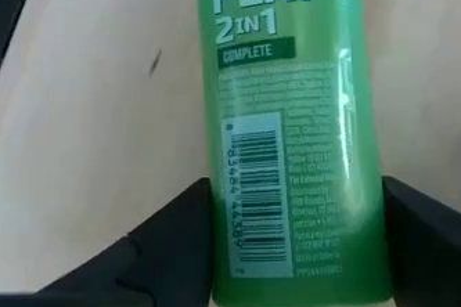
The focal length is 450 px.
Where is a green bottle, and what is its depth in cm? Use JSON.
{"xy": [294, 148], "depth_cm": 8.6}
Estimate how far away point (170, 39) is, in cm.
11.8
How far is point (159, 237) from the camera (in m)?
0.074
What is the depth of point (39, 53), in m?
0.121
